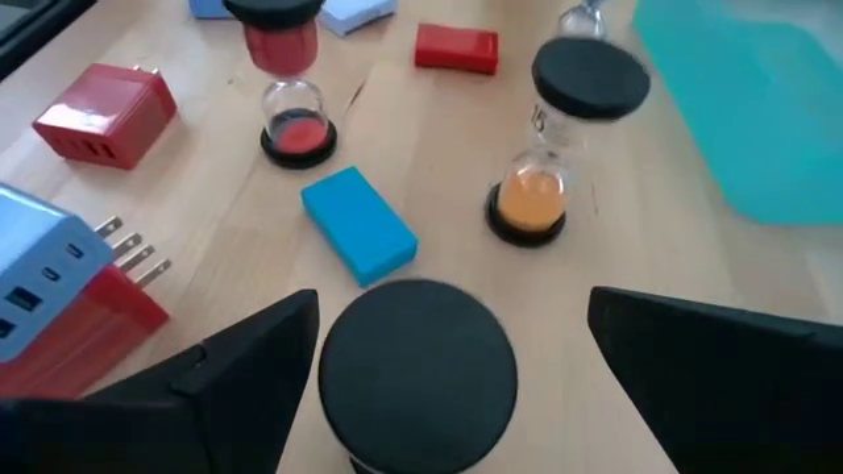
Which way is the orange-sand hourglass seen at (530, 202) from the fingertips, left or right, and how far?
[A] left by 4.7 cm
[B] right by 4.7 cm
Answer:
B
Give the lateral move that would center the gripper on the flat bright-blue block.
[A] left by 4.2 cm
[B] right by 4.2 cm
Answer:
A
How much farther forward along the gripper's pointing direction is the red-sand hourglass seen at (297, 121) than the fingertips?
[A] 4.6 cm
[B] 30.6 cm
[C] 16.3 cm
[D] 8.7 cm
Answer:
C
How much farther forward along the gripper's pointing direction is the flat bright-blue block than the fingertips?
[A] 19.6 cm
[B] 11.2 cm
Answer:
B
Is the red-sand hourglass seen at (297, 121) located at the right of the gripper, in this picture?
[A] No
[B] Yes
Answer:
A
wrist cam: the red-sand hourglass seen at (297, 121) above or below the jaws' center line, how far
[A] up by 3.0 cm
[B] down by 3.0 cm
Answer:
A
